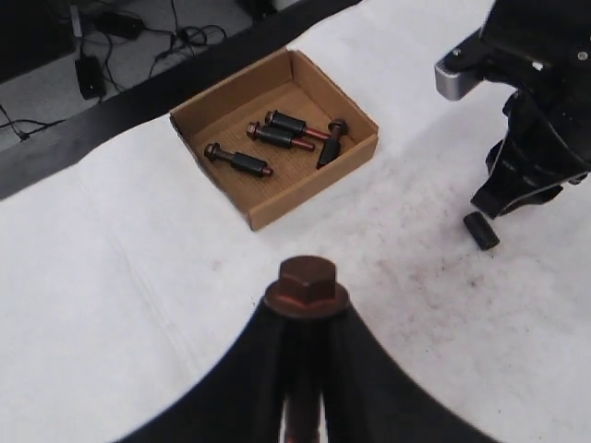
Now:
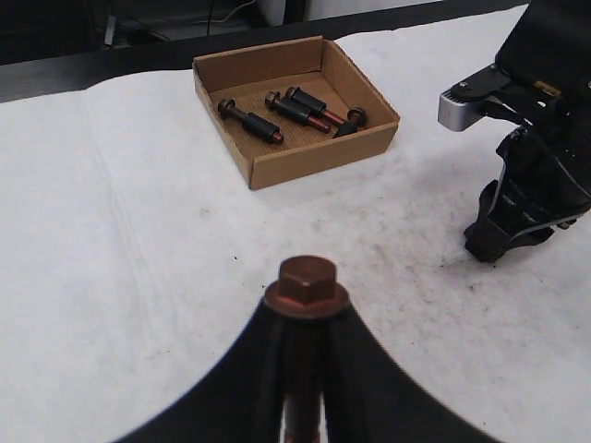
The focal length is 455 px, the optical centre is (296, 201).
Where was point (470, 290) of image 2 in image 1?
[472, 286]
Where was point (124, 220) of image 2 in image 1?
[148, 291]
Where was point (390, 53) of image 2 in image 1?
[359, 37]
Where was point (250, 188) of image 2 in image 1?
[253, 229]
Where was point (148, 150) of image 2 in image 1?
[151, 214]
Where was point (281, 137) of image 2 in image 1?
[270, 171]
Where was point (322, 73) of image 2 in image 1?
[296, 82]
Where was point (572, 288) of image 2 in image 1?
[567, 261]
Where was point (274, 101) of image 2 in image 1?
[256, 131]
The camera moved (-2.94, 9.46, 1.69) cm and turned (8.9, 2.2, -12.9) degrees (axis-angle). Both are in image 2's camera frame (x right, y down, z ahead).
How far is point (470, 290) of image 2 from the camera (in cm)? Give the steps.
In image 1: (472, 286)
Lens distortion: small
With the camera's turn undone = (472, 286) rotated by (-8.9, -2.2, 12.9) degrees = (428, 397)
Disparity in y = 397 − 290 = 107 px
Pixels from centre = 397 − 201 = 196 px
Depth = (focal length × move down − pixels from centre × move ahead) / disparity = (455 × 9.46 − 196 × 1.69) / 107 = (4304.3 − 331.24) / 107 = 3973.06 / 107 = 37.1 cm
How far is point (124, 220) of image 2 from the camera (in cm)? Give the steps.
In image 1: (148, 291)
Lens distortion: small
With the camera's turn undone = (148, 291) rotated by (-8.9, -2.2, 12.9) degrees = (97, 329)
Disparity in y = 329 − 220 = 109 px
Pixels from centre = 329 − 201 = 128 px
Depth = (focal length × move down − pixels from centre × move ahead) / disparity = (455 × 9.46 − 128 × 1.69) / 109 = (4304.3 − 216.32) / 109 = 4087.98 / 109 = 37.5 cm
